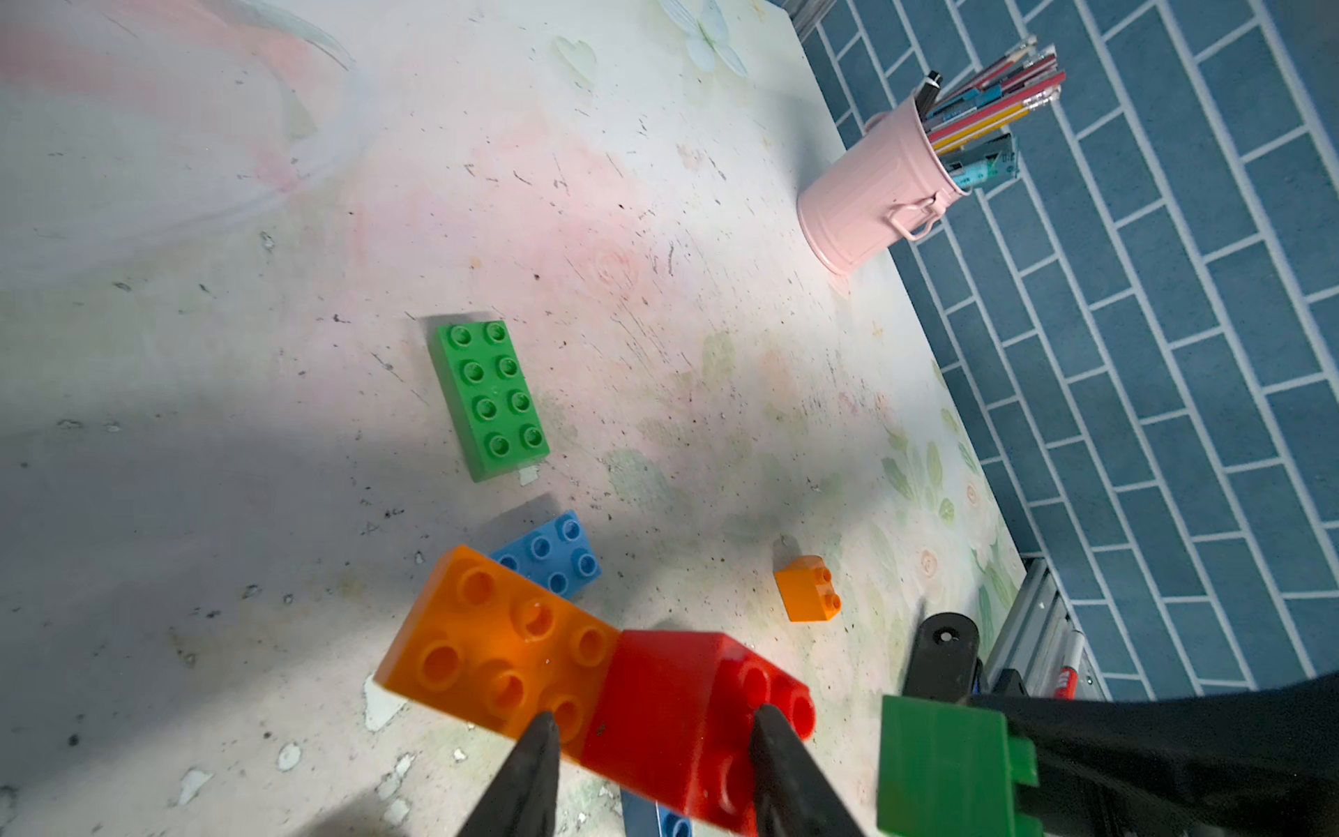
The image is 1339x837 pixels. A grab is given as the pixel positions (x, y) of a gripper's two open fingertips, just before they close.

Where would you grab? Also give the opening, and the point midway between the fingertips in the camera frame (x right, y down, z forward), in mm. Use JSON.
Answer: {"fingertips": [[779, 537], [814, 645]], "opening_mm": 67, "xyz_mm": [93, 86, 304]}

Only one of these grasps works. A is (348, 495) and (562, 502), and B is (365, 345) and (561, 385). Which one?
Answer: B

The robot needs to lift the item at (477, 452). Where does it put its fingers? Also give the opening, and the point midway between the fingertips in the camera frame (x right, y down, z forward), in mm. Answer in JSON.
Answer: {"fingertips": [[426, 417], [537, 393]], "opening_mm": 53, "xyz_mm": [-78, -19, 219]}

